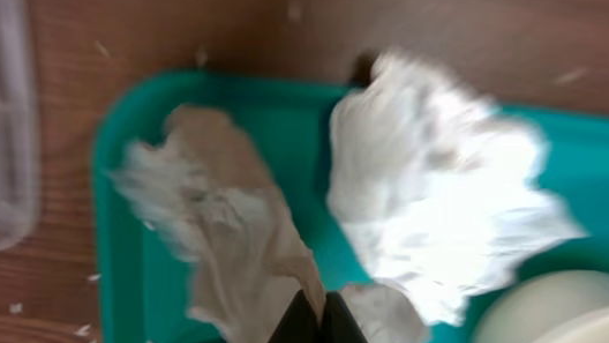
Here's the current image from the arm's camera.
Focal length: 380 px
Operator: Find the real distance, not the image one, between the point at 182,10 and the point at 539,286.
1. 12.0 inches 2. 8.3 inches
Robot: 2
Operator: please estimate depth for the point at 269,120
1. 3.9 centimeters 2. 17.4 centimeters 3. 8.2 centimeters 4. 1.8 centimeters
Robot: 2
